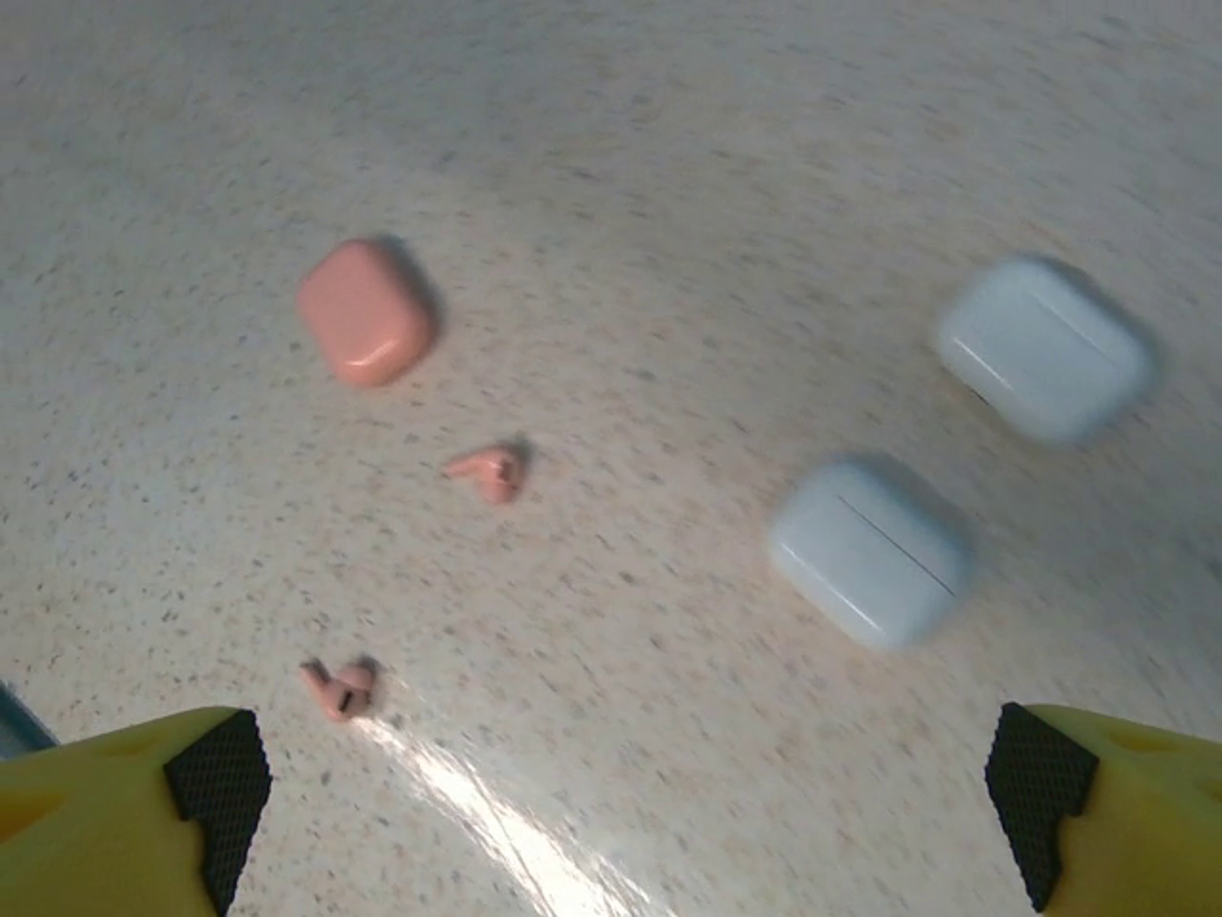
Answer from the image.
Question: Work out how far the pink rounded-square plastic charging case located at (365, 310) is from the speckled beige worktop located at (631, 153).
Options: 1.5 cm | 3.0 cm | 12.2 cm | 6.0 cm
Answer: 12.2 cm

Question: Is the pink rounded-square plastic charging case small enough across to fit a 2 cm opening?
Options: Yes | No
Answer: No

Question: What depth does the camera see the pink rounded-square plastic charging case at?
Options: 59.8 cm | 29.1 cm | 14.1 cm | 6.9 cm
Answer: 29.1 cm

